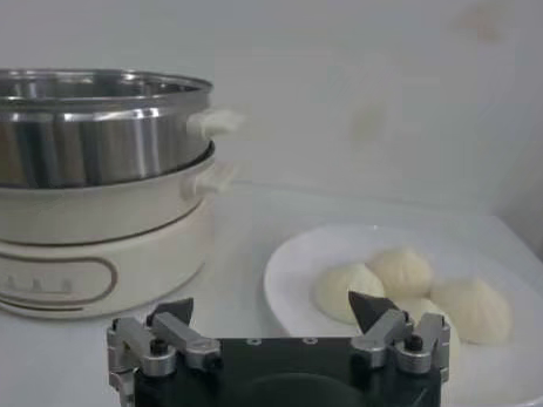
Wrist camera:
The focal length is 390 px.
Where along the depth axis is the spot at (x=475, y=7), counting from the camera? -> about 63.1cm
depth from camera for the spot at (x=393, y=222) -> about 68.5cm
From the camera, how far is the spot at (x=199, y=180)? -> about 40.2cm
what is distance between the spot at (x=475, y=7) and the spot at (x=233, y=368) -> about 70.0cm
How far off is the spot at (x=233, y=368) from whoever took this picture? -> about 14.7cm
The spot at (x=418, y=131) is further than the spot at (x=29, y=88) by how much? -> about 20.3cm
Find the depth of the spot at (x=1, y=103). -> about 29.0cm
